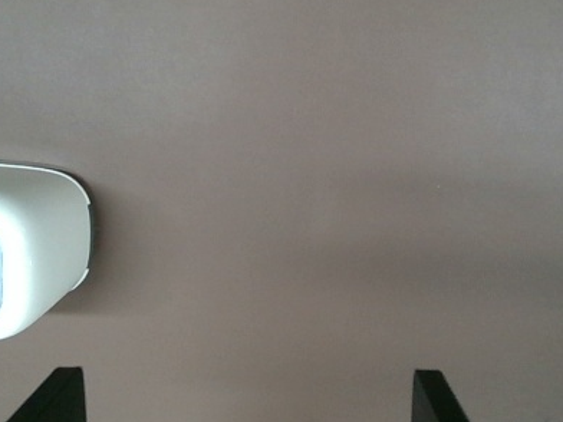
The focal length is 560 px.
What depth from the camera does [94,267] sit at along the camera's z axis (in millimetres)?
610

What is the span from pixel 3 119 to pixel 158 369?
0.32 meters

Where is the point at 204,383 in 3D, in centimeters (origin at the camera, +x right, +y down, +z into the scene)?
(-8.7, 19.6, 63.7)

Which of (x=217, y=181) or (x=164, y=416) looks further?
(x=164, y=416)

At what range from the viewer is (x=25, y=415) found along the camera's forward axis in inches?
4.90

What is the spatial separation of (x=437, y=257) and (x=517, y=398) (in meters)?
0.20

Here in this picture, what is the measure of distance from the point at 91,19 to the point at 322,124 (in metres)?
0.26

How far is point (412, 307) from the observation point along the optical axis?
2.074 feet

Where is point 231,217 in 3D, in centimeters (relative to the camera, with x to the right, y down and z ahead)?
(-5.4, 0.7, 60.6)

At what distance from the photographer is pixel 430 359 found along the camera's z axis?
643mm

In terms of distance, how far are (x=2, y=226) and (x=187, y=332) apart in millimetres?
252

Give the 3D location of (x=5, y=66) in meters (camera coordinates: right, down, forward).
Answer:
(-0.287, -0.150, 0.570)

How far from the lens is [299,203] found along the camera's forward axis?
0.61 meters

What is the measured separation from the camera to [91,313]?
618mm

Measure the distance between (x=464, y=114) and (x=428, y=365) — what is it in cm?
28.8

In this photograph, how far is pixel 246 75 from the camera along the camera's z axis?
22.88 inches

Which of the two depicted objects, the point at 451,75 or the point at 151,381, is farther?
the point at 151,381

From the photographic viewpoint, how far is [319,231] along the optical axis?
613 millimetres

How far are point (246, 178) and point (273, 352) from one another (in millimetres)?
200

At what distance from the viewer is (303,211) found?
23.96 inches

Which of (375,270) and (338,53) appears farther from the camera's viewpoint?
(375,270)
